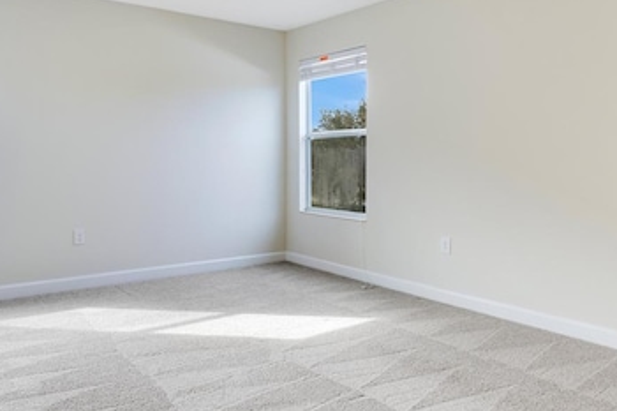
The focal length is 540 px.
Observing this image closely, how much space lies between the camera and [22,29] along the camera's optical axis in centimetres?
377

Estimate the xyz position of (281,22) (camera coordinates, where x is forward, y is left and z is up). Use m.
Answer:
(5.05, 0.28, 1.74)

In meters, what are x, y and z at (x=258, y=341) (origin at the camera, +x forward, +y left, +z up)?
(3.21, 0.31, -0.80)

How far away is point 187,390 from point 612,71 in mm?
2894

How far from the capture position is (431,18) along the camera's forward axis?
162 inches

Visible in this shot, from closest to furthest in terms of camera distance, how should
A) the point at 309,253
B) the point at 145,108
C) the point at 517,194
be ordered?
the point at 517,194 → the point at 145,108 → the point at 309,253

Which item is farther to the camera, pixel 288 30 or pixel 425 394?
pixel 288 30

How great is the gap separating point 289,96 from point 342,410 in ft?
12.0

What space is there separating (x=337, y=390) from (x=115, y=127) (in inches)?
114

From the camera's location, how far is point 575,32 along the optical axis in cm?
339

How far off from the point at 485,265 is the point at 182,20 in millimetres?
3215

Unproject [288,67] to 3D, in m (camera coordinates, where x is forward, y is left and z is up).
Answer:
(5.43, 0.23, 1.40)

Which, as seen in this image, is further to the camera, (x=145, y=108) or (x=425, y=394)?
(x=145, y=108)

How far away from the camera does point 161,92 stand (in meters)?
4.57

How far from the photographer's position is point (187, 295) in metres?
4.14

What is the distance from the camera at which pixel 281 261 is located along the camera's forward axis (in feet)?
18.0

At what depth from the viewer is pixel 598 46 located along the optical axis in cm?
330

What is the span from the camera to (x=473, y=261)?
401 centimetres

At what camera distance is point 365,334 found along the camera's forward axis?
3416 millimetres

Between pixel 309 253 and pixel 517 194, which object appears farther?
pixel 309 253

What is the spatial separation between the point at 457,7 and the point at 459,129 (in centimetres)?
86

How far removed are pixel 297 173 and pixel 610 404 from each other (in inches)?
134

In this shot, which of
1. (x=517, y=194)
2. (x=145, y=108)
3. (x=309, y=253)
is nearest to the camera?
(x=517, y=194)
